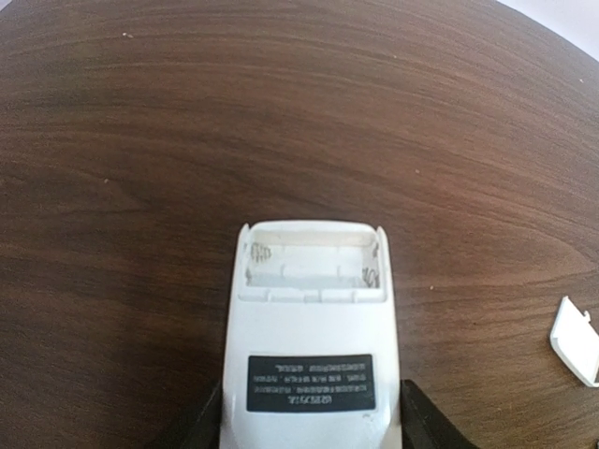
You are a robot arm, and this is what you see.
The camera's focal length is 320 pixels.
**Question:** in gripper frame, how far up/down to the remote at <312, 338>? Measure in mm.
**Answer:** up by 20 mm

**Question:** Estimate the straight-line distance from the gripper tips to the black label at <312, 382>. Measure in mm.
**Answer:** ~14 mm

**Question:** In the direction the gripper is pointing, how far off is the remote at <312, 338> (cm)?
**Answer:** ~0.7 cm

